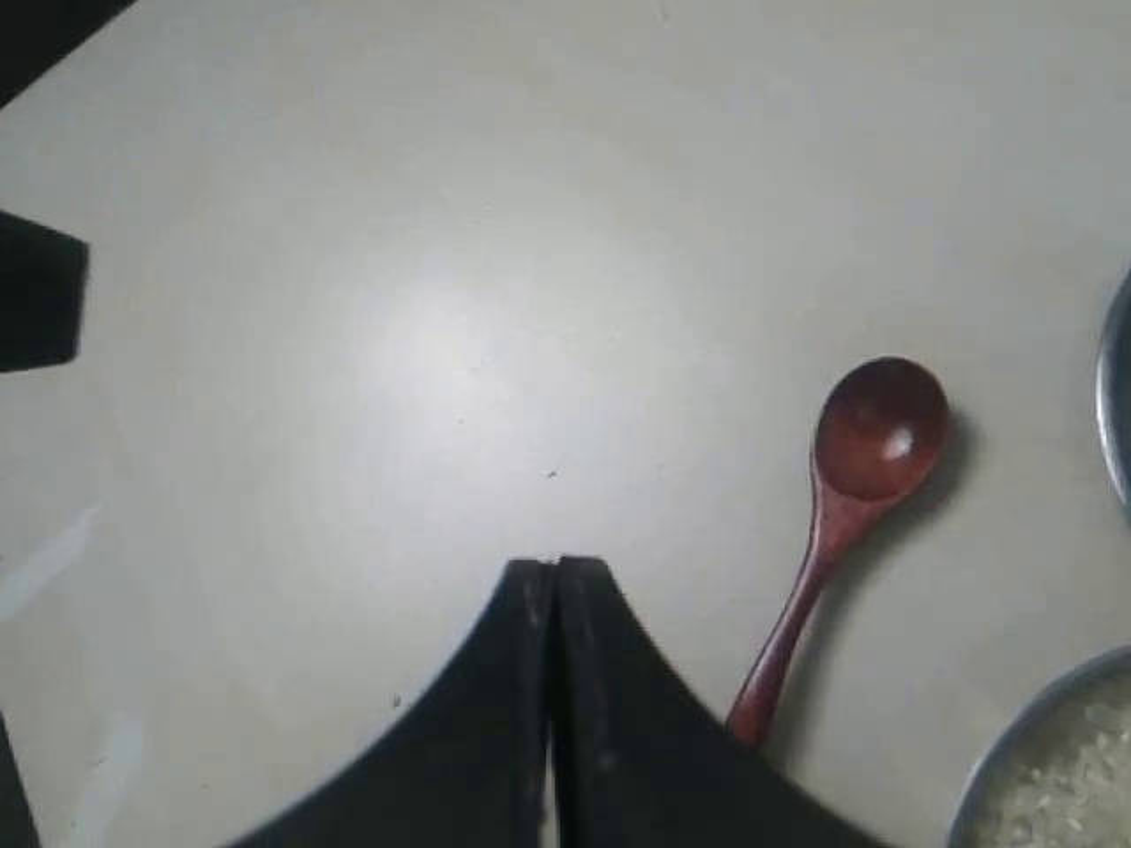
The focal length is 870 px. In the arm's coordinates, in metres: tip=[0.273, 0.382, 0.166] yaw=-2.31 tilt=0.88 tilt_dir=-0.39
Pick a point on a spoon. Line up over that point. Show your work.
Spoon: pixel (845, 516)
Going straight down, the gripper lands at: (765, 728)
Gap right in the image ≈ 0.031 m
Gap up in the image ≈ 0.061 m
Image right, in the arm's axes = (cos(yaw), sin(yaw)) = (cos(-2.31), sin(-2.31)) = (-0.674, -0.739)
Image up, in the arm's axes = (-sin(yaw), cos(yaw)) = (0.739, -0.674)
Move = gap right × image right + gap up × image up = 0.031 × (-0.674, -0.739) + 0.061 × (0.739, -0.674) = (0.024, -0.064) m
New position = tip + move = (0.273, 0.382) + (0.024, -0.064) = (0.297, 0.318) m
Length of the move = √(0.024² + (-0.064)²) = 0.068 m
Lined up already (within 0.02 m)? 0.068 ≥ 0.02, so no
